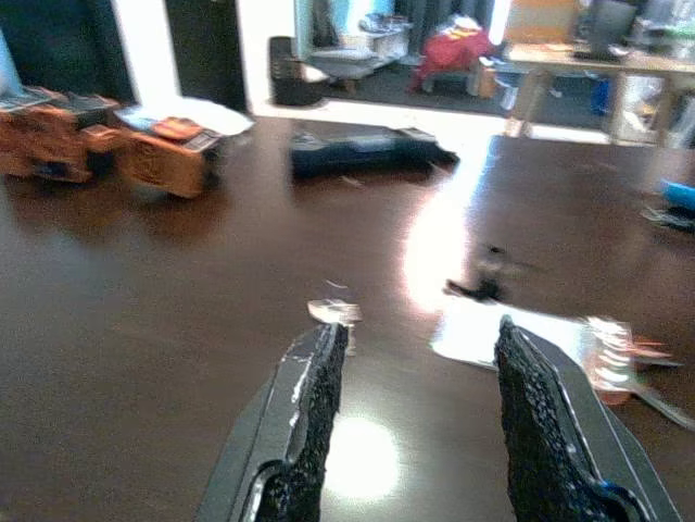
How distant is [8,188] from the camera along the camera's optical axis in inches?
20.64

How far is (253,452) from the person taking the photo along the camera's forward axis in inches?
2.76

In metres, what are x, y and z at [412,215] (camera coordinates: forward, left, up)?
(0.466, -0.064, 0.046)

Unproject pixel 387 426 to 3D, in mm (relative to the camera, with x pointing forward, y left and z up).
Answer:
(233, -19, -88)

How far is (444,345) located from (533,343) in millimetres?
195

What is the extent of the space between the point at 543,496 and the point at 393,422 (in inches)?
6.59

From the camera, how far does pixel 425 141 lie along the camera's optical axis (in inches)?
22.97

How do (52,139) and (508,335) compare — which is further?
(52,139)

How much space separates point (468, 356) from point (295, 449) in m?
0.22

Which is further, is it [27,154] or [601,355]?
[27,154]

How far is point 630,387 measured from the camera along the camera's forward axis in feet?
0.82

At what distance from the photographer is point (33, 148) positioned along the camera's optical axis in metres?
0.49

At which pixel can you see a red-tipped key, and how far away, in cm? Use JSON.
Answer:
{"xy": [648, 351], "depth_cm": 27.3}

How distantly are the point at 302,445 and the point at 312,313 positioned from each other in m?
0.24

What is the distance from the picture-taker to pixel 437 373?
26.5 centimetres

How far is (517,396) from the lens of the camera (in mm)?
94

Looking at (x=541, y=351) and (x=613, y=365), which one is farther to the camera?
(x=613, y=365)

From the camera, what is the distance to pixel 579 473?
0.221 feet
